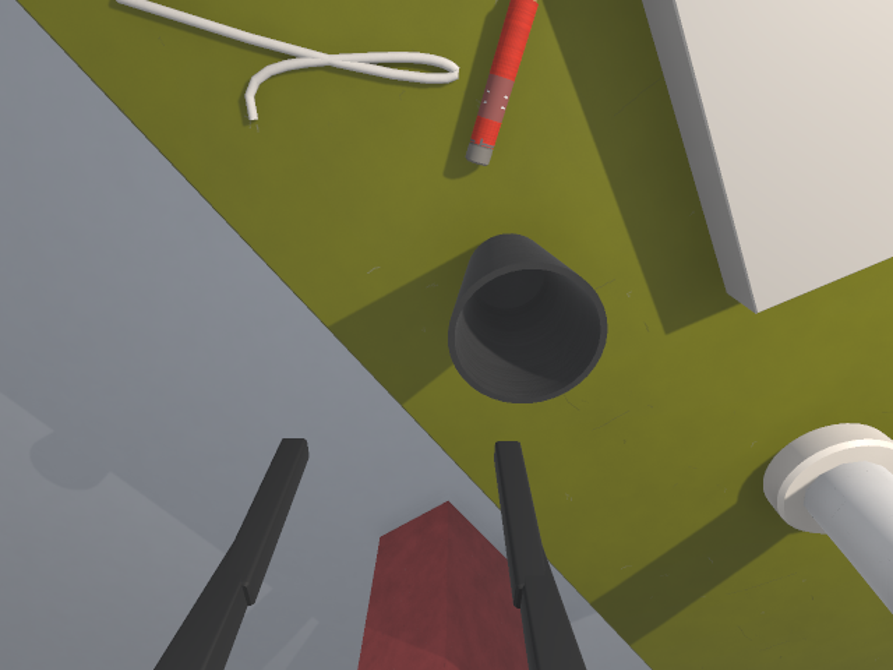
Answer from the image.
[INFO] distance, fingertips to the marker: 18.5 centimetres.
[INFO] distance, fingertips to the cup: 16.0 centimetres.
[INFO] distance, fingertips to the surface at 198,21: 22.9 centimetres.
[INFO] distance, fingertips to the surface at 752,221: 21.5 centimetres.
